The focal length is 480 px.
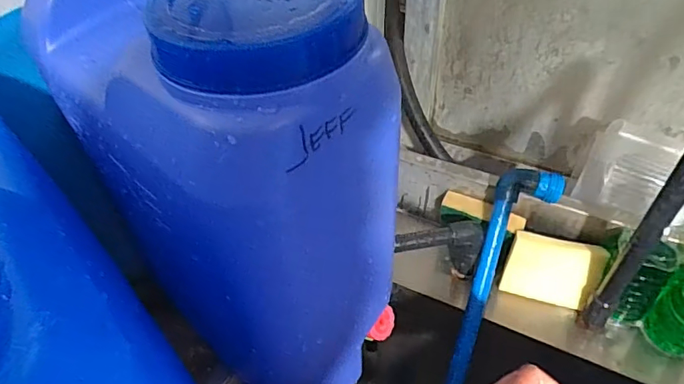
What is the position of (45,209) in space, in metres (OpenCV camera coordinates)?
(-0.156, 0.009, 0.250)

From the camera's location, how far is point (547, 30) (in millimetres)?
589

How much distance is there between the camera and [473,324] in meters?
0.578

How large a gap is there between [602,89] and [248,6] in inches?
20.26

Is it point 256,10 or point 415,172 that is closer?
point 256,10

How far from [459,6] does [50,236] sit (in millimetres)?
558

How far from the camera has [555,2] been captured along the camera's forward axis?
560mm

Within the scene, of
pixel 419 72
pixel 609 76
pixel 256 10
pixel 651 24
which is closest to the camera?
pixel 256 10

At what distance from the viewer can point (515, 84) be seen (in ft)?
2.152

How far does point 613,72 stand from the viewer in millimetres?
586

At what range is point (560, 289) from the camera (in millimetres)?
585

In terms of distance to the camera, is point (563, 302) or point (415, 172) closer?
point (563, 302)

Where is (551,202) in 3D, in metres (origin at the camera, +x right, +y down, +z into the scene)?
(0.241, 0.011, 0.567)

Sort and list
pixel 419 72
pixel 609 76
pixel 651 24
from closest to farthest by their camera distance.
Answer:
1. pixel 651 24
2. pixel 609 76
3. pixel 419 72

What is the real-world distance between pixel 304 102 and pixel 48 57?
25.1 cm

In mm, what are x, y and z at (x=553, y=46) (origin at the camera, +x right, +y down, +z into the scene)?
(260, -179, 598)

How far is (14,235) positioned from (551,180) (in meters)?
0.520

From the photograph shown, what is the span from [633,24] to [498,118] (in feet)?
0.664

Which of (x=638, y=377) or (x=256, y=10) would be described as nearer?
(x=256, y=10)

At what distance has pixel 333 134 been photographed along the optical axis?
26.7 centimetres

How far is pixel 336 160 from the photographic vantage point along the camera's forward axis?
280 mm

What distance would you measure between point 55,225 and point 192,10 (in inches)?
5.16

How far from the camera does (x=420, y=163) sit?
2.120 feet
